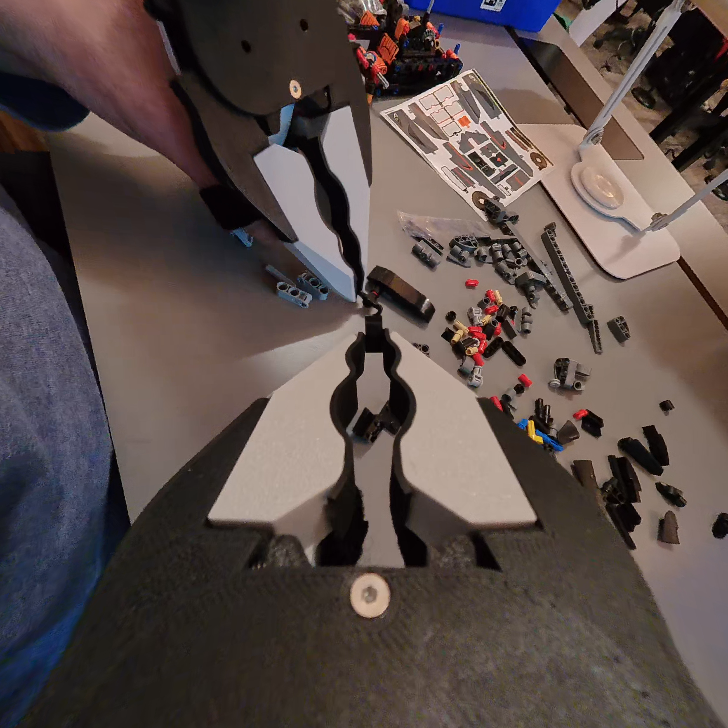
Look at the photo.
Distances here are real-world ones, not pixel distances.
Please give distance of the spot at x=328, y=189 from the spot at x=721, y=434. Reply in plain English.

The actual distance between the spot at x=328, y=189 and the spot at x=721, y=434 is close to 407 millimeters.

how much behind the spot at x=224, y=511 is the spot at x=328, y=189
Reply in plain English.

Measured from the camera, the spot at x=328, y=189 sits behind the spot at x=224, y=511 by 124 millimeters.

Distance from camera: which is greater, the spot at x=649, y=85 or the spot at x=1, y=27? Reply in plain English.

Of the spot at x=649, y=85 and the spot at x=1, y=27, the one farther from the camera is the spot at x=649, y=85.

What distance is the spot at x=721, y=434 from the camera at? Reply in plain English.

In camera coordinates, the spot at x=721, y=434 has a depth of 300 millimeters.

